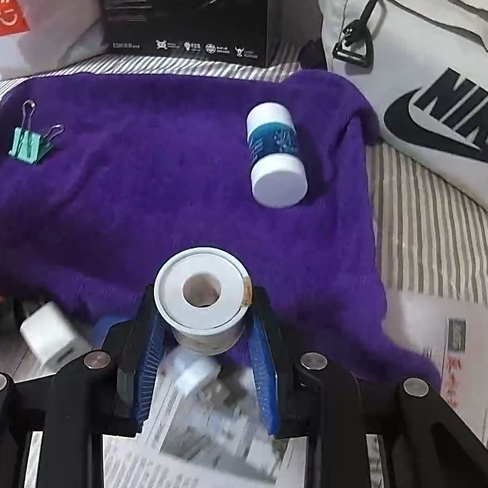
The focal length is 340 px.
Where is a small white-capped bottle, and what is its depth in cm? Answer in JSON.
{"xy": [274, 153], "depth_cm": 21.2}
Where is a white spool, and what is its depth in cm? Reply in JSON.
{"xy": [202, 295], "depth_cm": 10.7}
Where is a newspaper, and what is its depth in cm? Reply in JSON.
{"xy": [210, 487], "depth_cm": 12.6}
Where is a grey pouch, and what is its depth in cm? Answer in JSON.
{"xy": [477, 109], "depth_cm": 17.8}
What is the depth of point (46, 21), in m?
0.337
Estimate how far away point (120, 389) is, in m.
0.068
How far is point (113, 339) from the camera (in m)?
0.086
